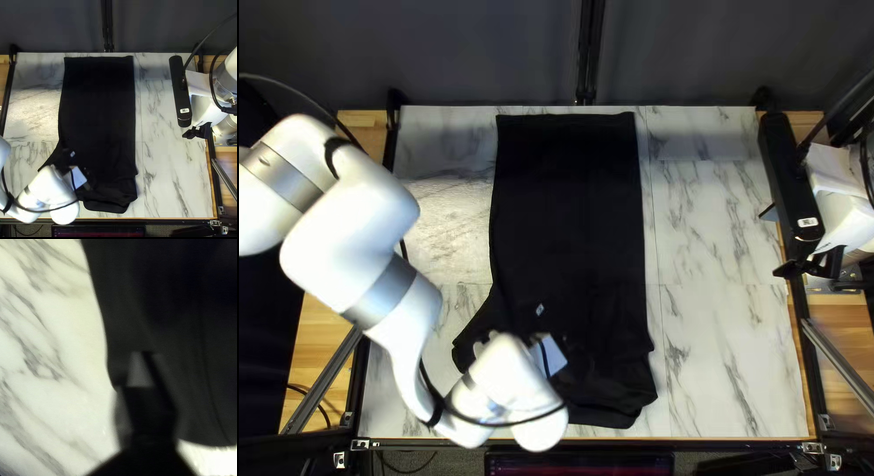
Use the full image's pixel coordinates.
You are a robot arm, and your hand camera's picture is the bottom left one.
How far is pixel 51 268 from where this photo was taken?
0.255 meters

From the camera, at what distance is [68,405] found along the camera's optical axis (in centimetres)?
29.3

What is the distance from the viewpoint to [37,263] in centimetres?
25.8

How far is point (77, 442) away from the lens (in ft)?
0.996

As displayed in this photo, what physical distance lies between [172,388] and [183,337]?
0.104ft

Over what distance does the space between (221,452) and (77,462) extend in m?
0.105

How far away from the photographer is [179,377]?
242mm

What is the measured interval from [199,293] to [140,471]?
13.3 centimetres

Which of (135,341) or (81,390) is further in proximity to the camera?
(81,390)

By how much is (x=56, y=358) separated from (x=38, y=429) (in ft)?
0.223

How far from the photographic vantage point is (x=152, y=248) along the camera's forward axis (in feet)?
0.728

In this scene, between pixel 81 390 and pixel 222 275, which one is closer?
pixel 222 275

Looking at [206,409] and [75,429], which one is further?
[75,429]

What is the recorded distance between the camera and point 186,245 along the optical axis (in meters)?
0.215

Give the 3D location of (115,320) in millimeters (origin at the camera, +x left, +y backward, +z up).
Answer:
(2, -247, 21)

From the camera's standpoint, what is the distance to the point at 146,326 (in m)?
0.239

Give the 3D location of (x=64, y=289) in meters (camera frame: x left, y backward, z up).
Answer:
(0.032, -0.257, 0.040)
